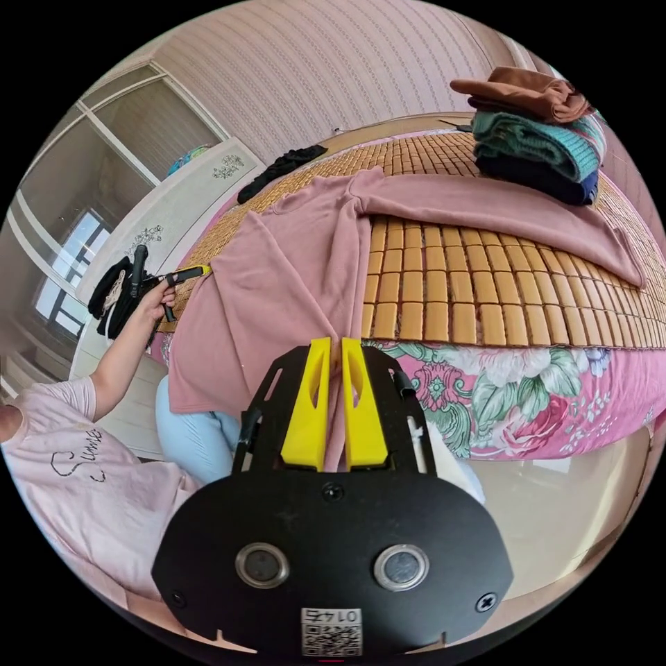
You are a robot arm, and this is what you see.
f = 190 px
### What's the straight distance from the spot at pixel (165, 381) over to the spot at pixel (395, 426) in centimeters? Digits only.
58.9

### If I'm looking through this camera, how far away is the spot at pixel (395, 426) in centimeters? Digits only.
6.6

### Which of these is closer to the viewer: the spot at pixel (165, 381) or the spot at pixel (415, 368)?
spot at pixel (415, 368)

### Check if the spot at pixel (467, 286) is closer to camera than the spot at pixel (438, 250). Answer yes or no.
Yes.

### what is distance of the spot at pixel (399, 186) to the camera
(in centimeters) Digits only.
27.4

